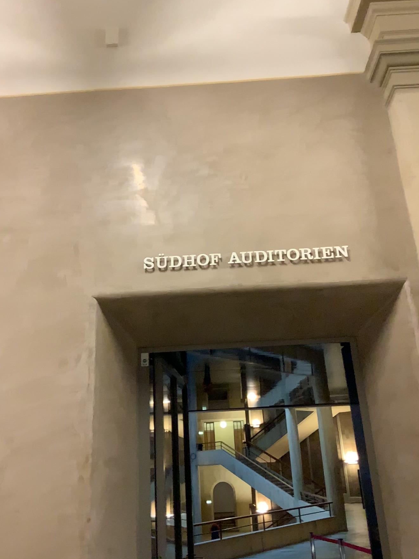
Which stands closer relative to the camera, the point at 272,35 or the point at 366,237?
the point at 366,237

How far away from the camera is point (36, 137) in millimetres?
3334

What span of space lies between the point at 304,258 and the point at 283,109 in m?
1.09

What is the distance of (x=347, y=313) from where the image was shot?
3.20 metres

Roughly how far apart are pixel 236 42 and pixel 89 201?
61.9 inches

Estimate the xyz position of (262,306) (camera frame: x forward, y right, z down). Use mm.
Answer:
(3099, 324, 165)

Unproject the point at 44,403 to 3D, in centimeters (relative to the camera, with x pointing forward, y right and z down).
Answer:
(272, -90, 67)

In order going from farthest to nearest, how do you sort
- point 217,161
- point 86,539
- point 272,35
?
point 272,35, point 217,161, point 86,539

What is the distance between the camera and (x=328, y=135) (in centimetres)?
329

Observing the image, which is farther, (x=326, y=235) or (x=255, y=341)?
(x=255, y=341)

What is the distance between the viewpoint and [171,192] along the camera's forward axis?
3.18 m

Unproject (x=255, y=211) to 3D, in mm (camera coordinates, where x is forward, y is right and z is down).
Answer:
(3117, 282, -419)

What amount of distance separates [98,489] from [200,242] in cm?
149

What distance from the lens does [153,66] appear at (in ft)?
11.6

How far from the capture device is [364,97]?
11.1 ft

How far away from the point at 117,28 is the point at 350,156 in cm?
192

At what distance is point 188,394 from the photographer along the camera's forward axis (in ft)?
15.8

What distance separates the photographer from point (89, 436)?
2715 mm

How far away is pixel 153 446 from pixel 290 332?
4.07 feet

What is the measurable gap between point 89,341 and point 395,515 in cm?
202

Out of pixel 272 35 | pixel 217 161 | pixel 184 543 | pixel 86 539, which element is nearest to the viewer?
pixel 86 539

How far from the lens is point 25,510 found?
2.54m
